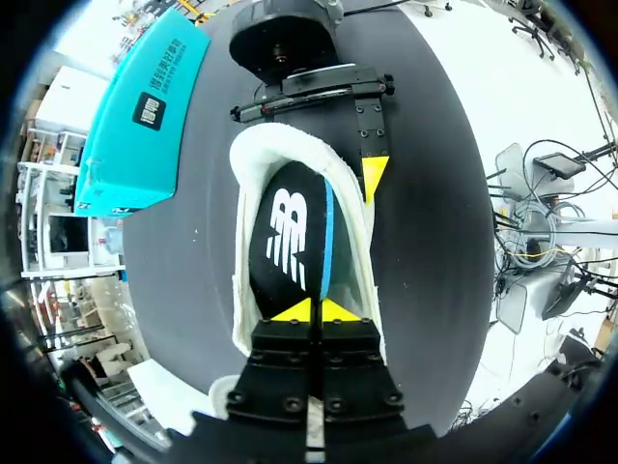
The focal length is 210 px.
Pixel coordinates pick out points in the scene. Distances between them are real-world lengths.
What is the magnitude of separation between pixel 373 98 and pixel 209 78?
316mm

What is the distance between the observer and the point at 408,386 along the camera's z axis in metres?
0.163

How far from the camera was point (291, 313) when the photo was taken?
0.302ft

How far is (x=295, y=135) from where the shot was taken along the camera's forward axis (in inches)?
3.48

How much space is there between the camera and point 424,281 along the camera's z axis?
0.165 metres

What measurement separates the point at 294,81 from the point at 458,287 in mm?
235

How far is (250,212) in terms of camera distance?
12.3 cm

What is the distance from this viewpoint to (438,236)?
0.162 m

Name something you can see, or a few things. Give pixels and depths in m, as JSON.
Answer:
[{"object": "black insole", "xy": [286, 243], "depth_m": 0.119}]

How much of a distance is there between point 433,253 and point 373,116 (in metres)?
0.130

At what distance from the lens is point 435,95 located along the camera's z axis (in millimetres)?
159

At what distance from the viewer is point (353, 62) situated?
18.5cm

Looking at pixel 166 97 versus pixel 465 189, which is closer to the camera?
pixel 465 189

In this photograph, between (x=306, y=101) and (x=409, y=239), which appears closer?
(x=306, y=101)

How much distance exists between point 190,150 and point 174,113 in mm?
85

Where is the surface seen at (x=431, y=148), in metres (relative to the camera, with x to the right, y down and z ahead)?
(0.115, -0.077, 0.164)

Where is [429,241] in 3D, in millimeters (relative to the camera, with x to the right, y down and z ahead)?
(106, 13, 165)

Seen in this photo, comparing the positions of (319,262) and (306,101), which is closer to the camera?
(319,262)
